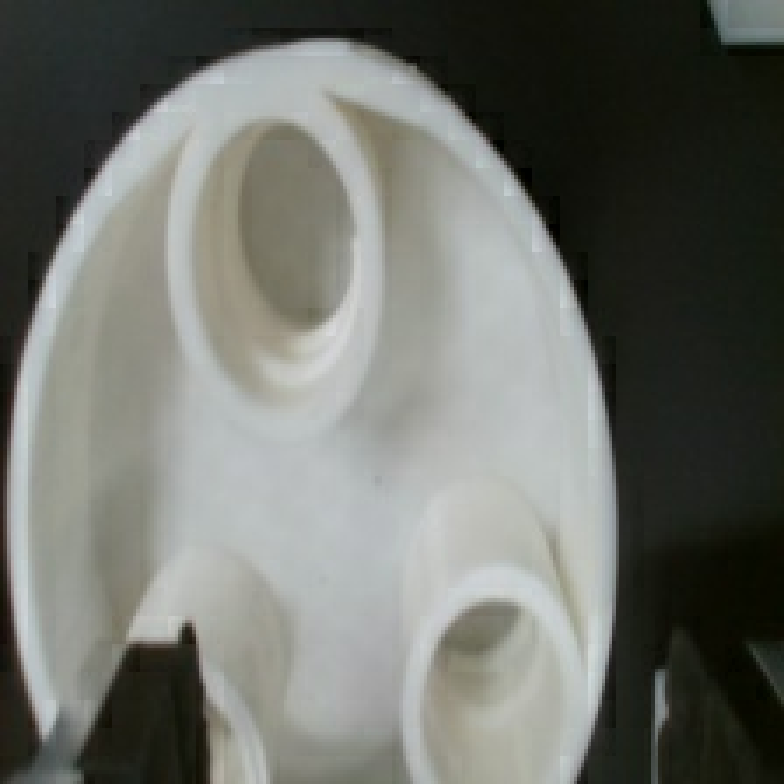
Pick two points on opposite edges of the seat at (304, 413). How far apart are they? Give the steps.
Physical size ≈ 9.7 cm
Opposite edges: (15, 413), (603, 413)
Size in pixels = 603 − 15 = 588 px
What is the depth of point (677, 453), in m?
0.124
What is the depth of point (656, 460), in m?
0.124
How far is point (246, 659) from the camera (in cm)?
10.6
